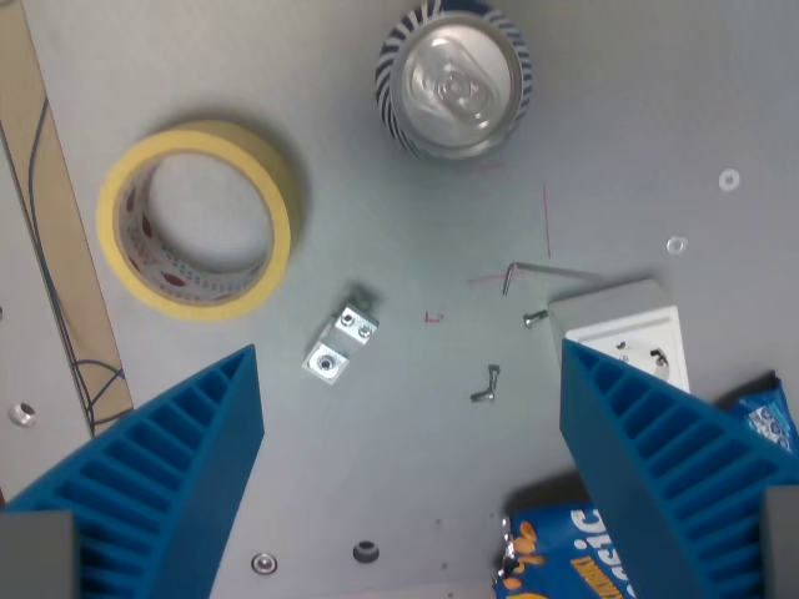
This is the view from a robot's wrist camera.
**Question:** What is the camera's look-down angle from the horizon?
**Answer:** 71 degrees.

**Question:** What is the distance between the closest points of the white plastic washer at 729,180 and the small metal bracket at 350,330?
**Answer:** 21 centimeters.

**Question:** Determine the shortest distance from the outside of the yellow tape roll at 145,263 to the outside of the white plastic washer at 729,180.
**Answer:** 24 centimeters.

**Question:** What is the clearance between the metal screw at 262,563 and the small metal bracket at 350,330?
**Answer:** 15 centimeters.

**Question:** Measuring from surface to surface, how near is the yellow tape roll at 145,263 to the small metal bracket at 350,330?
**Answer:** 4 centimeters.

